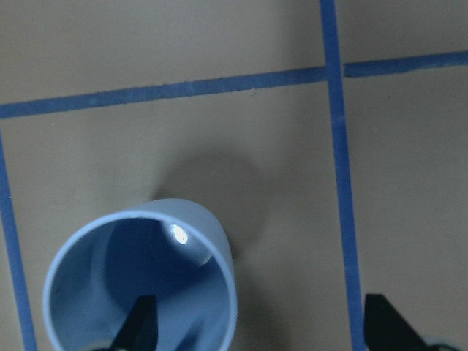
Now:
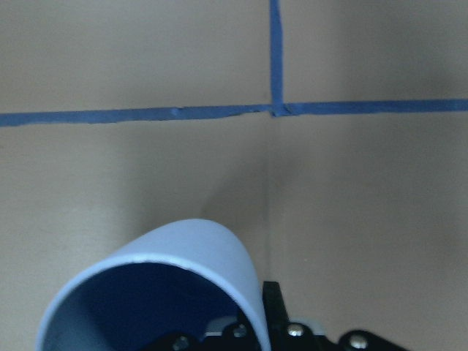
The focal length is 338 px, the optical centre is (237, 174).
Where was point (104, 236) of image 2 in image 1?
out of view
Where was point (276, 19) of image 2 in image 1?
out of view
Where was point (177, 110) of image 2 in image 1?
out of view
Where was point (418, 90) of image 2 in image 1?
out of view
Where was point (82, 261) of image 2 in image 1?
out of view
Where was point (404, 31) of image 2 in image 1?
out of view
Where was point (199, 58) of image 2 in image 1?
out of view
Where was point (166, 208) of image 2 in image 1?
out of view
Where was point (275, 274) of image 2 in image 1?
out of view
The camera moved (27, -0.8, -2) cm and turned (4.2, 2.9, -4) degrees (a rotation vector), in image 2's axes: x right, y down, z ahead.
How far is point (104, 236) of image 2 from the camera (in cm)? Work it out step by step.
In image 1: out of view, so can't triangulate
Depth by eye ≈ 25.8 cm
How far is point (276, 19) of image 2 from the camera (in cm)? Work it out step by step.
In image 1: out of view, so can't triangulate
Depth by eye ≈ 26.0 cm
